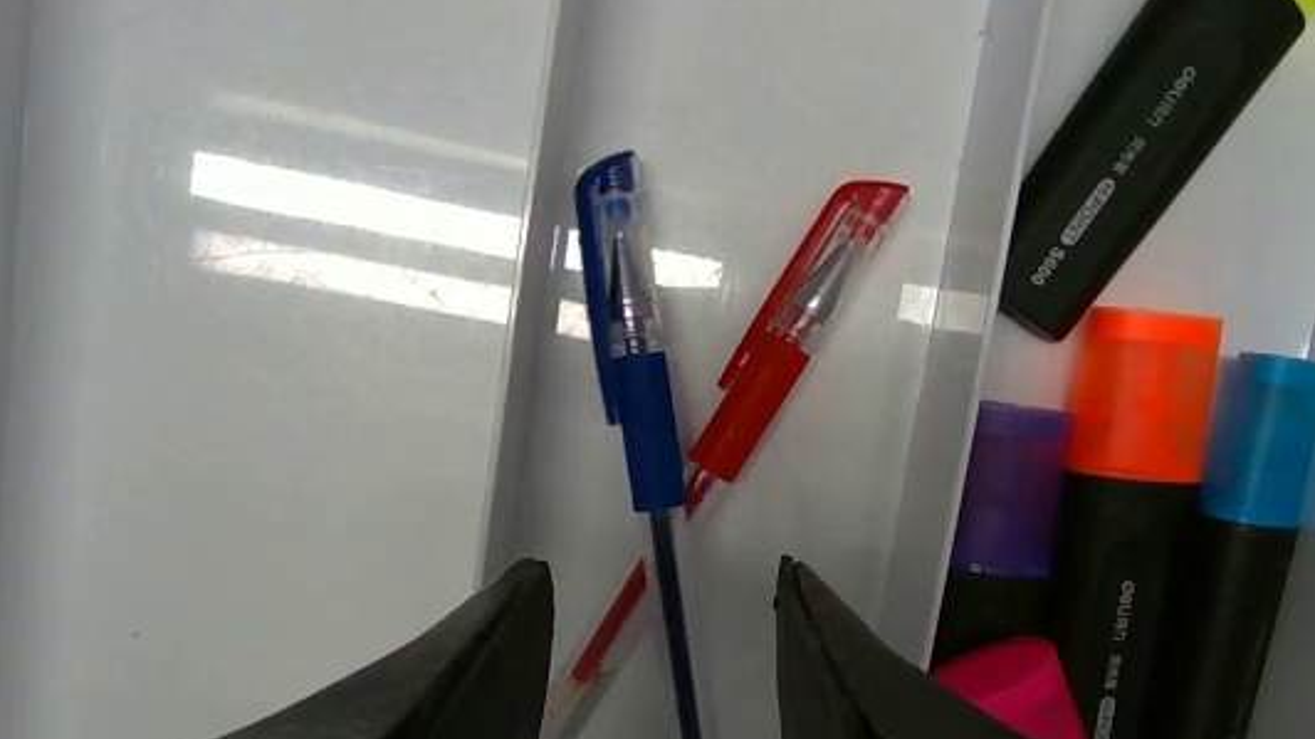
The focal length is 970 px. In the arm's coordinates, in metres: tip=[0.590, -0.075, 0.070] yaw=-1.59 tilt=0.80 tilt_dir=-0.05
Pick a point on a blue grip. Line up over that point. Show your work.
Blue grip: at (643, 399)
Going straight down, the gripper lands at: (663, 541)
Gap right in the image ≈ -0.004 m
Gap up in the image ≈ 0.029 m
Image right, in the arm's axes = (cos(yaw), sin(yaw)) = (cos(-1.59), sin(-1.59)) = (-0.019, -1.000)
Image up, in the arm's axes = (-sin(yaw), cos(yaw)) = (1.000, -0.019)
Move = gap right × image right + gap up × image up = -0.004 × (-0.019, -1.000) + 0.029 × (1.000, -0.019) = (0.029, 0.003) m
New position = tip + move = (0.590, -0.075) + (0.029, 0.003) = (0.619, -0.072) m
Length of the move = √(0.029² + 0.003²) = 0.029 m
Lined up to begin with (within 0.02 m)? 0.029 ≥ 0.02, so no
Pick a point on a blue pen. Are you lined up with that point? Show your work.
Blue pen: at (616, 263)
Going straight down, the gripper lands at: (663, 541)
Gap right in the image ≈ -0.009 m
Gap up in the image ≈ 0.054 m
Image right, in the arm's axes = (cos(yaw), sin(yaw)) = (cos(-1.59), sin(-1.59)) = (-0.019, -1.000)
Image up, in the arm's axes = (-sin(yaw), cos(yaw)) = (1.000, -0.019)
Move = gap right × image right + gap up × image up = -0.009 × (-0.019, -1.000) + 0.054 × (1.000, -0.019) = (0.054, 0.008) m
New position = tip + move = (0.590, -0.075) + (0.054, 0.008) = (0.644, -0.067) m
Length of the move = √(0.054² + 0.008²) = 0.055 m
Lined up (within 0.02 m)? 0.055 ≥ 0.02, so no
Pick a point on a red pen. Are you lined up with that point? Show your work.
Red pen: at (777, 349)
Going straight down, the gripper lands at: (663, 541)
Gap right in the image ≈ 0.022 m
Gap up in the image ≈ 0.038 m
Image right, in the arm's axes = (cos(yaw), sin(yaw)) = (cos(-1.59), sin(-1.59)) = (-0.019, -1.000)
Image up, in the arm's axes = (-sin(yaw), cos(yaw)) = (1.000, -0.019)
Move = gap right × image right + gap up × image up = 0.022 × (-0.019, -1.000) + 0.038 × (1.000, -0.019) = (0.038, -0.023) m
New position = tip + move = (0.590, -0.075) + (0.038, -0.023) = (0.628, -0.098) m
Length of the move = √(0.038² + (-0.023)²) = 0.044 m
Lined up (within 0.02 m)? 0.044 ≥ 0.02, so no
